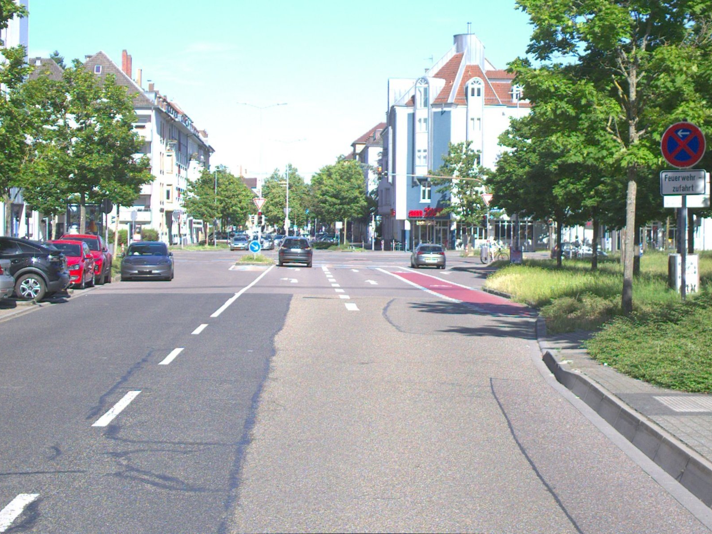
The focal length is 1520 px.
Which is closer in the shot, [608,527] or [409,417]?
[608,527]

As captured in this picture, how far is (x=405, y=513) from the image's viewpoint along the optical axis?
27.4 feet

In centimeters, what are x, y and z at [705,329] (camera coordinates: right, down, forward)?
(368, 66, 1605)

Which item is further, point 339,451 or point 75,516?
point 339,451

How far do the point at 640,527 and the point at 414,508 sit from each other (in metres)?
1.24

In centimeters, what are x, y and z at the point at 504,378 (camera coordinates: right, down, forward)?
(165, 122, 1692)

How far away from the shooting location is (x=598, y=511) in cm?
881

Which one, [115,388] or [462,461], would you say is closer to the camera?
[462,461]

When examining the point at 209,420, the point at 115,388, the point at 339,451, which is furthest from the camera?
the point at 115,388

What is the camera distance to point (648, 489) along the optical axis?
972 centimetres

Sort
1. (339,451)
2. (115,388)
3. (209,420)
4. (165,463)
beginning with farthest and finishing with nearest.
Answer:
(115,388) > (209,420) > (339,451) > (165,463)

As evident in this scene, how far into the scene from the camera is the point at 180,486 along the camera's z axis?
928cm

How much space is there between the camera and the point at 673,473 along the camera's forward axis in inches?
411

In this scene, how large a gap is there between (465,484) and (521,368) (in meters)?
9.20

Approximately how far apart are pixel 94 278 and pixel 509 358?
26.8 meters

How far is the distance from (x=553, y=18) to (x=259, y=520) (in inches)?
743

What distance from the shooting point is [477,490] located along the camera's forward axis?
30.4 ft

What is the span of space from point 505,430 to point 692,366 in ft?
10.2

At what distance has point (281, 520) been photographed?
8160 millimetres

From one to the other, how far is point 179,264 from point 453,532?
48292 mm

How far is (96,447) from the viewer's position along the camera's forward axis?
10744mm

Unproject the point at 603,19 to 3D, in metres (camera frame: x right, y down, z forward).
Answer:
(4.37, -4.35, 26.93)

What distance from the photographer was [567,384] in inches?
663
